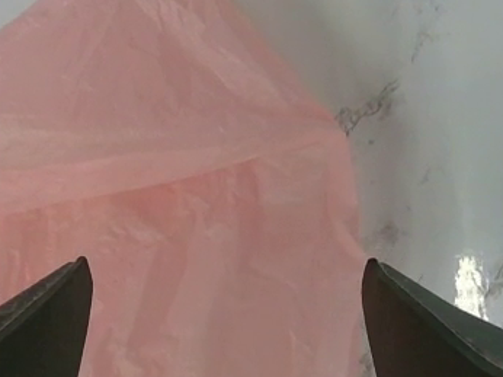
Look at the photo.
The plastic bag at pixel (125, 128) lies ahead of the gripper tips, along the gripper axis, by 9.9 centimeters.
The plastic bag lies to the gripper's left.
